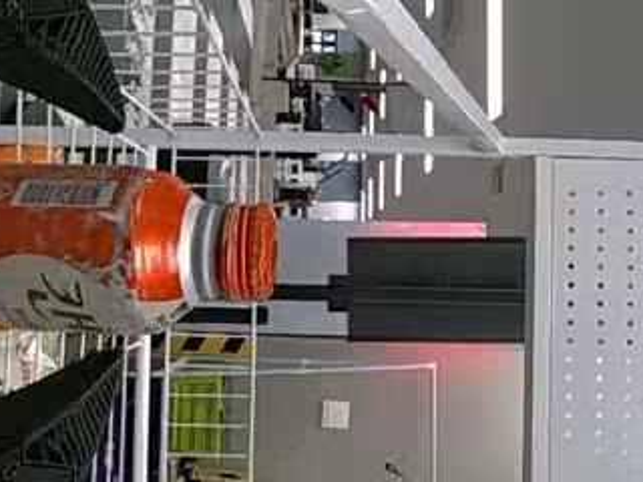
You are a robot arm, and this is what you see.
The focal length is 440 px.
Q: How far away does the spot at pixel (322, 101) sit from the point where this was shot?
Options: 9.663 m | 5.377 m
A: 9.663 m
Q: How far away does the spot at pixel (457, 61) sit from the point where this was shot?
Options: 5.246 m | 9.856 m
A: 5.246 m
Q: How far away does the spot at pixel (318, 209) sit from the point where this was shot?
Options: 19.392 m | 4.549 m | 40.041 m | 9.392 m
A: 9.392 m
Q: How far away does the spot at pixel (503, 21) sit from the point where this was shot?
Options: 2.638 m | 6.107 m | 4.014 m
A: 4.014 m
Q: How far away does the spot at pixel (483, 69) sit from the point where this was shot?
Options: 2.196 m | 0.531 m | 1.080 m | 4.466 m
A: 4.466 m
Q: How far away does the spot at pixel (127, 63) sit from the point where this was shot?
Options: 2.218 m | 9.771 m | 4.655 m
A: 2.218 m
